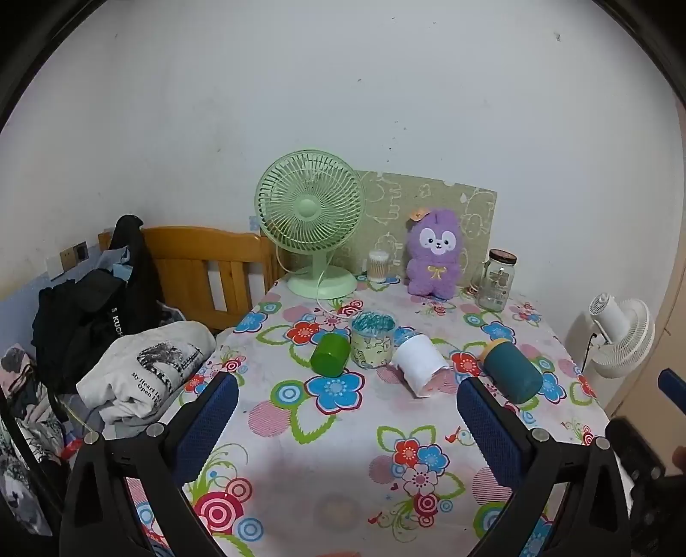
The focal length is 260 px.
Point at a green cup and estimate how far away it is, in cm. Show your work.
Position in the image: (329, 356)
Edge pixels: (322, 375), (339, 334)
Size in pixels = sqrt((339 - 322)^2 + (375 - 334)^2) = 44 px
Physical size: about 6.7 cm
Depth = focal length * physical size / size in pixels = 260 * 6.7 / 44 = 39.6 cm
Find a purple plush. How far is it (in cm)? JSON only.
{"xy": [434, 240], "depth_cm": 60.2}
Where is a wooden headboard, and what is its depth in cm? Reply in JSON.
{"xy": [182, 252], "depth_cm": 76.2}
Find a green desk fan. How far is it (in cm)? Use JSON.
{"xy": [308, 198], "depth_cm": 46.7}
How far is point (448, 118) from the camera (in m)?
0.523
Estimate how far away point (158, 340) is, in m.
0.544
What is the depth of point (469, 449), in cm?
26.7
